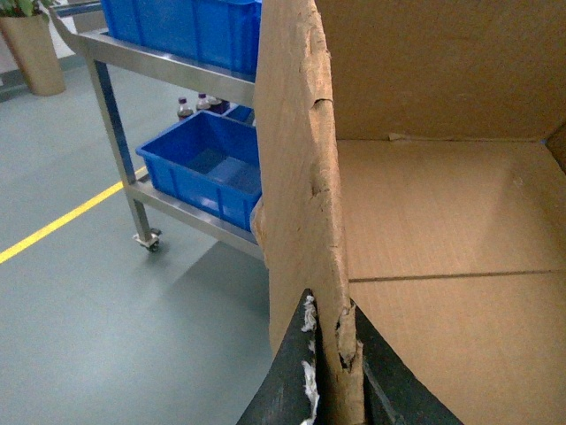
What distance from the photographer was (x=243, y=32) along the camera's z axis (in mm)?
750

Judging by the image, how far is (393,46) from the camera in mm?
259

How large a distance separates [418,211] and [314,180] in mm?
255

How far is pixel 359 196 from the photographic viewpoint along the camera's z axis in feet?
1.05

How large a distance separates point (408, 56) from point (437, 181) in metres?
0.12

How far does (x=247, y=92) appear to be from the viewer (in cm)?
77.8

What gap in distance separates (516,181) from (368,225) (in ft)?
0.55

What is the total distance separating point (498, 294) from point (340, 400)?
267 millimetres

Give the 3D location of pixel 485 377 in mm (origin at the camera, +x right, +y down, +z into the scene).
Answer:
(137, 111, 250)

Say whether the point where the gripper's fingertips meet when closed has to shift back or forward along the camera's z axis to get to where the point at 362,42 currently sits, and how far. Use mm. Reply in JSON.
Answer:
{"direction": "forward", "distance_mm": 154}

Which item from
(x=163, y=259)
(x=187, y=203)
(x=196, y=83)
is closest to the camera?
(x=196, y=83)

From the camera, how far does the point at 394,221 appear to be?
311mm

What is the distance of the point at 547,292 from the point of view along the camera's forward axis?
0.29 metres

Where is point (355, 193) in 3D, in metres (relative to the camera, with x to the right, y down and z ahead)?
(0.058, -0.025, 0.322)

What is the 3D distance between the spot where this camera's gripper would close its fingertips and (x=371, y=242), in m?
0.21

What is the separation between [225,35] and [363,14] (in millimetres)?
617

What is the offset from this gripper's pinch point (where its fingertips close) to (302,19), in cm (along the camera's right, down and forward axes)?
(-0.5, -8.4, 0.8)

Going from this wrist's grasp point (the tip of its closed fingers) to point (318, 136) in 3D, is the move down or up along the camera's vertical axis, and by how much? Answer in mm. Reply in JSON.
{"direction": "up", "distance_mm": 43}

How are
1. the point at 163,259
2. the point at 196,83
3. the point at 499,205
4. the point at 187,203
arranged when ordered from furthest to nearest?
1. the point at 163,259
2. the point at 187,203
3. the point at 196,83
4. the point at 499,205

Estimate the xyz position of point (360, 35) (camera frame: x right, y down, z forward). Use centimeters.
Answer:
(4.8, -13.0, 24.9)

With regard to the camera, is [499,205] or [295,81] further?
[499,205]

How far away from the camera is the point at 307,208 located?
9.6cm

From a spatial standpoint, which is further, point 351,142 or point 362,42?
point 351,142

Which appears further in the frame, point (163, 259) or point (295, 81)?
point (163, 259)

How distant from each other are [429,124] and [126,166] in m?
1.05

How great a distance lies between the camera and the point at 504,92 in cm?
30.9

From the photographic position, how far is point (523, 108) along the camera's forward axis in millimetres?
331
